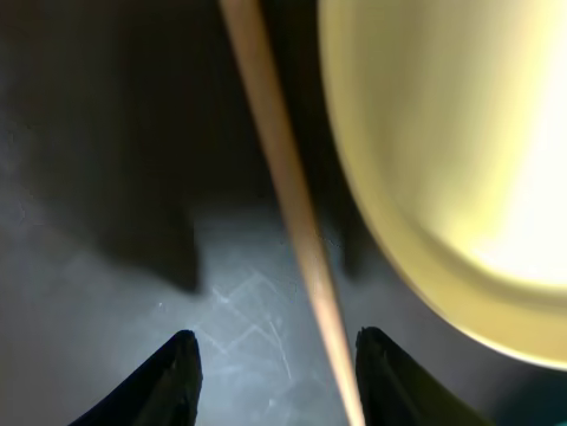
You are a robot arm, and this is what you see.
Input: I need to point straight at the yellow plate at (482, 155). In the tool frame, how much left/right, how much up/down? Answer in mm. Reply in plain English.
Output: Shift 54 millimeters right and 43 millimeters up.
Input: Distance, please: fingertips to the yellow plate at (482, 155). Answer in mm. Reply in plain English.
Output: I'd put it at 73 millimeters.
